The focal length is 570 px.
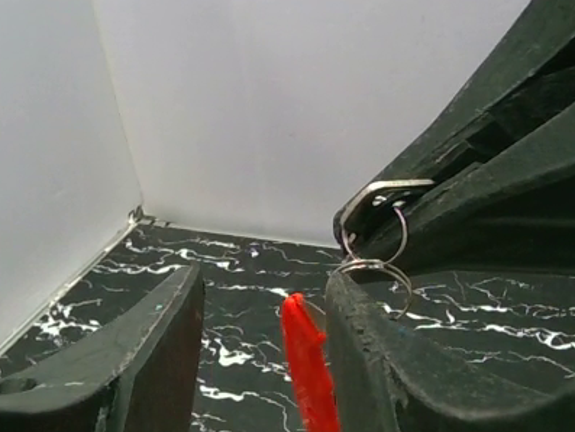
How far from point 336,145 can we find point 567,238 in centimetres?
63.8

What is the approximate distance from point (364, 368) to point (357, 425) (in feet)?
0.047

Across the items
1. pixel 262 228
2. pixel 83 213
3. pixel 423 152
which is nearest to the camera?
pixel 423 152

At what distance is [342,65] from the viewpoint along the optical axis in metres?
0.717

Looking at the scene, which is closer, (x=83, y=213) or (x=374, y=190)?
(x=374, y=190)

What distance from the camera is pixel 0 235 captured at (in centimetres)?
72.1

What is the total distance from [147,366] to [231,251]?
75.5cm

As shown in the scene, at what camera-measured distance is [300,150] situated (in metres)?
0.808

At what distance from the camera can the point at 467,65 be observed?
2.165 feet

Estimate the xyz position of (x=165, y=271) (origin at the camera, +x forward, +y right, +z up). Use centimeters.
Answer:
(81.1, -17.5, -8.0)

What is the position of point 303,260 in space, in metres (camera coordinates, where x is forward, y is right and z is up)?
(0.799, 0.022, -0.062)

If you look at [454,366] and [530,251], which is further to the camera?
[530,251]

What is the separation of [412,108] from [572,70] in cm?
60.1

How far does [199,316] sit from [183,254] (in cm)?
71.4

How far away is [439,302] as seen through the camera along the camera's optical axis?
0.692 m

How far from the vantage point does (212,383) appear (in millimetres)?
620

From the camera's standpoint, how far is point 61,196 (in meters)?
0.814

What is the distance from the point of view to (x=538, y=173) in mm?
123

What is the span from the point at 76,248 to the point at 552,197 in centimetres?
81.2

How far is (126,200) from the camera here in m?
0.956

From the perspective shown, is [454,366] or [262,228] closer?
[454,366]

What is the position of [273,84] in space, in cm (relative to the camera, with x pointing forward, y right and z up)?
(76.9, -2.0, 17.8)

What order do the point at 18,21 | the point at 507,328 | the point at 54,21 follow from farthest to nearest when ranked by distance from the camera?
the point at 54,21 → the point at 18,21 → the point at 507,328
